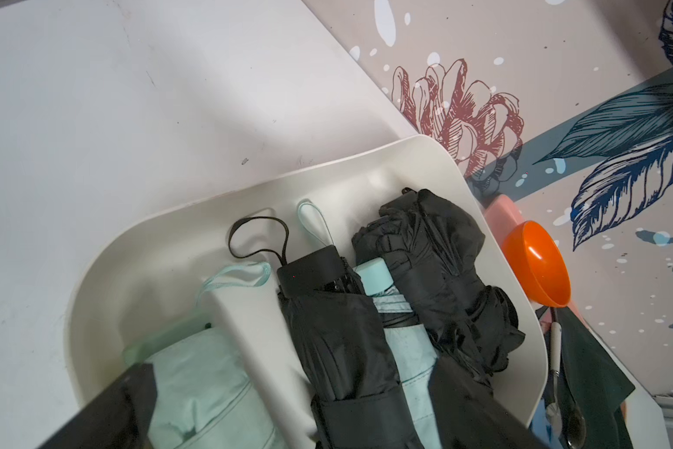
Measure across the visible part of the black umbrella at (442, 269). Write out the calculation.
Actual size ≈ 18.7 cm
Opposite edges: (383, 206), (515, 348)
Size in the image = sqrt((515 - 383)^2 + (348 - 206)^2) = 194 px
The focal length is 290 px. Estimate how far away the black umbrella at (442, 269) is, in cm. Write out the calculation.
Distance from the camera = focal length * actual size / size in the image = 290 * 18.7 / 194 = 28.0 cm
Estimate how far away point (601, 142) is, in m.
0.42
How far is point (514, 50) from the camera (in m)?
0.40
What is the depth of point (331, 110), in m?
0.38
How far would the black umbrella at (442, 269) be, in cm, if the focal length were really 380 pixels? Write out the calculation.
Distance from the camera = focal length * actual size / size in the image = 380 * 18.7 / 194 = 36.6 cm
